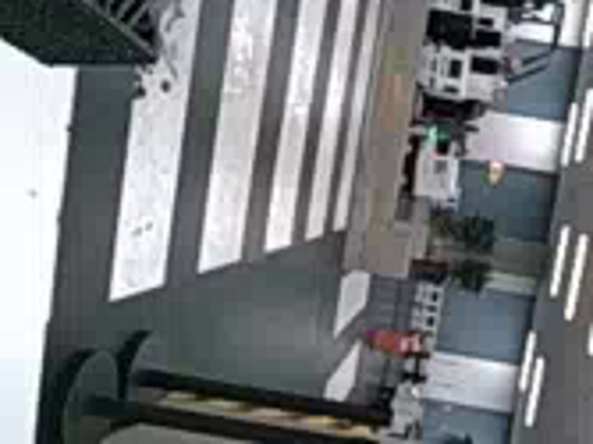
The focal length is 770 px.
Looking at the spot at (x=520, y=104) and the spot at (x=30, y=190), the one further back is the spot at (x=520, y=104).
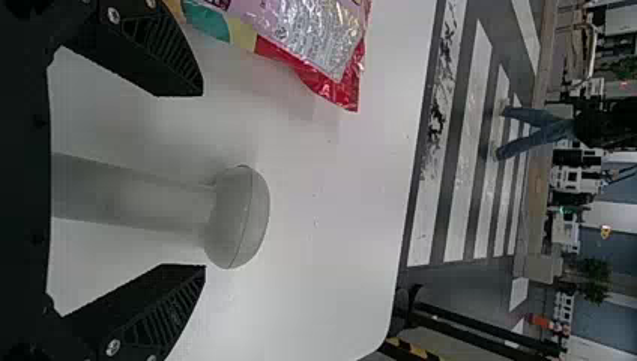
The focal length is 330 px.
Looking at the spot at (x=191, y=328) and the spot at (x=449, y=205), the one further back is the spot at (x=449, y=205).
